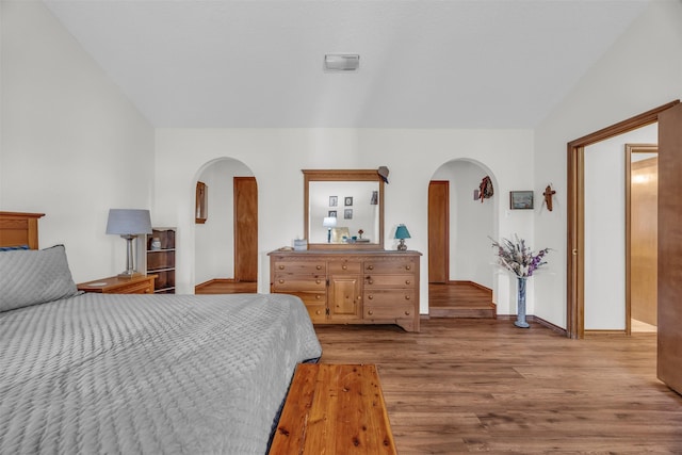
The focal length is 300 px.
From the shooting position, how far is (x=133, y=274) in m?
3.02

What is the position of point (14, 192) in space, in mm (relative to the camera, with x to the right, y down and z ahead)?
(-2473, -266, 2244)

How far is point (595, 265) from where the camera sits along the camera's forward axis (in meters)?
3.15

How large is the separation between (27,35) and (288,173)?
8.06 ft

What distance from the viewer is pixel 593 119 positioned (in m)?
2.89

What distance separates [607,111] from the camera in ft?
8.95

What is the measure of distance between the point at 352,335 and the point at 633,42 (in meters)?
3.64

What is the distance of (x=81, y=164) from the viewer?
9.14ft

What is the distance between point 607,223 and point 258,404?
3.82 meters

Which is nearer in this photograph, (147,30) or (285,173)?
(147,30)

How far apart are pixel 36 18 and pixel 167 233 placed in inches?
88.4

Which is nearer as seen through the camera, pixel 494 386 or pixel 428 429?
pixel 428 429

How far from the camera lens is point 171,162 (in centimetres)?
384

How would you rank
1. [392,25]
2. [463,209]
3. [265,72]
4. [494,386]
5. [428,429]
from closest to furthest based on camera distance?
[428,429] < [494,386] < [392,25] < [265,72] < [463,209]

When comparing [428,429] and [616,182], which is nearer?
[428,429]

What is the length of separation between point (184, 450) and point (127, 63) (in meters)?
3.59

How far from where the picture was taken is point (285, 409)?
1172 millimetres

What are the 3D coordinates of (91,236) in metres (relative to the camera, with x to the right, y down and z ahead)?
(-2.46, 0.08, 2.92)

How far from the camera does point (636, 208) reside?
134 inches

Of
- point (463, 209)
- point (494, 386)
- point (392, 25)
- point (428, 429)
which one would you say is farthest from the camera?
point (463, 209)

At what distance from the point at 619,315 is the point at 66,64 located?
592 cm

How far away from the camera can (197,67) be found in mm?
2977

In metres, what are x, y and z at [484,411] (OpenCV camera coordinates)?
(0.90, 1.16, 1.87)
